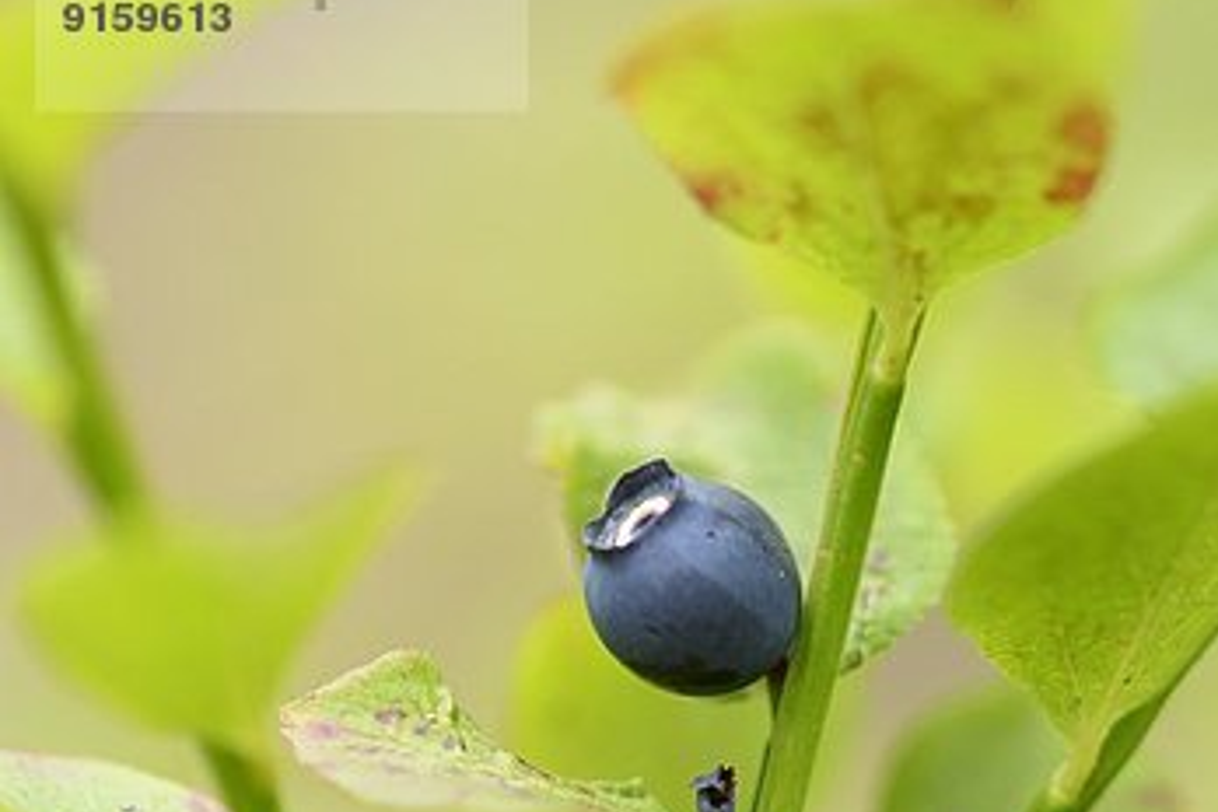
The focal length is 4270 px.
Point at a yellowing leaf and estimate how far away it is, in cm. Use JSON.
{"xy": [883, 124], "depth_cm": 11.7}
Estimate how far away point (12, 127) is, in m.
0.106
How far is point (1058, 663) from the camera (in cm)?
12.9
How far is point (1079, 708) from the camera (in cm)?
13.1
